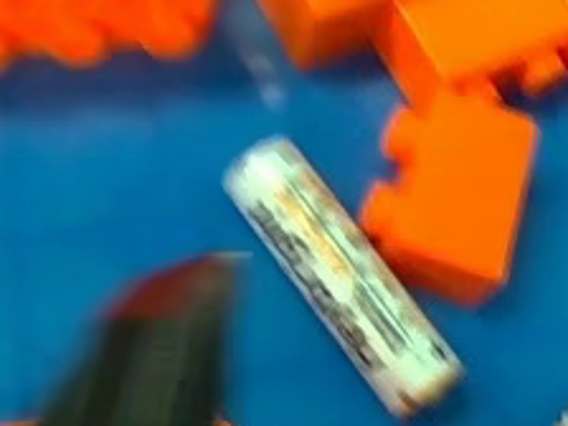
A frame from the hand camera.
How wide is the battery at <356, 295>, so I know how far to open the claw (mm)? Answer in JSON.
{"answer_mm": 13}
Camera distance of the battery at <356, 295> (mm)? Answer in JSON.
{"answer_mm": 155}
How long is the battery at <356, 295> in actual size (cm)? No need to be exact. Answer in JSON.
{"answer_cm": 5}
